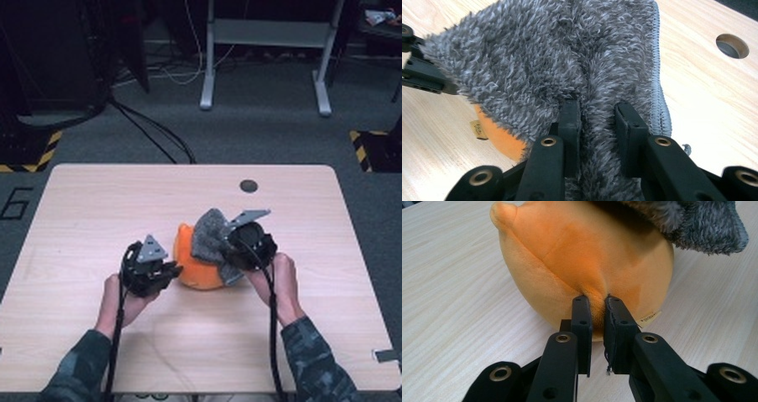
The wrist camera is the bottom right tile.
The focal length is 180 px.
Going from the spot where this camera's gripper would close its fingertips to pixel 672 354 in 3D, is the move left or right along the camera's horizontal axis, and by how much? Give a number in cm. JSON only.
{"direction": "right", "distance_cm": 2.2}

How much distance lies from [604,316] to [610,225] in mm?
53

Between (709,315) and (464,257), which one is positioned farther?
(464,257)

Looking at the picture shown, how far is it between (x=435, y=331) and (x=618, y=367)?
19.3 cm

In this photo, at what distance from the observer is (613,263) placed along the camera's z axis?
95 millimetres

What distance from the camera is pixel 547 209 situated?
3.75 inches

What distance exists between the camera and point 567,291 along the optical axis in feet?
0.33

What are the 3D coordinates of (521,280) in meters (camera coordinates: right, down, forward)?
(-0.035, -0.013, 0.109)

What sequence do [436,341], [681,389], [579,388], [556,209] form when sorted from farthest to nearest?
[436,341], [579,388], [556,209], [681,389]

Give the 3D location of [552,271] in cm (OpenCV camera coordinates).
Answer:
(-1.5, -1.6, 9.9)

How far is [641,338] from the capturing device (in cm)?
7.2

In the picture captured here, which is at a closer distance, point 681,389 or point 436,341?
point 681,389

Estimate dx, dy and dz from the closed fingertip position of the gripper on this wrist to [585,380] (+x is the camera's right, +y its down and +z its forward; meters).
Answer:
(-0.005, 0.061, 0.043)

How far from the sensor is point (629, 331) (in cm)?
7.4

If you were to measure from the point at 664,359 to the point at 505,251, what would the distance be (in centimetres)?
9.9

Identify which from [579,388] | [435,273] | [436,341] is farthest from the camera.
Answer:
[435,273]

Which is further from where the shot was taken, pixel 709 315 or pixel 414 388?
pixel 709 315

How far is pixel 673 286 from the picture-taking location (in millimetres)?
213

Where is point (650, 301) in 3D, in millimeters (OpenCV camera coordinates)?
(43, 0, 113)

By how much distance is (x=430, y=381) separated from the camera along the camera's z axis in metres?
0.16

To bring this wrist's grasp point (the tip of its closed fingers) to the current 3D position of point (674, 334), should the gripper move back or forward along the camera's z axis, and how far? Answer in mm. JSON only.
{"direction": "forward", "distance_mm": 67}

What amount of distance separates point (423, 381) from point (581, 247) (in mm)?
177

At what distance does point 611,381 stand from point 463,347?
0.464ft

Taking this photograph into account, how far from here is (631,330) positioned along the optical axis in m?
0.07

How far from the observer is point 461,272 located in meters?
0.23

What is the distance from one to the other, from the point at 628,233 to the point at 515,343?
140 millimetres

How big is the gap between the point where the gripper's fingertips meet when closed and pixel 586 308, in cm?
2.7
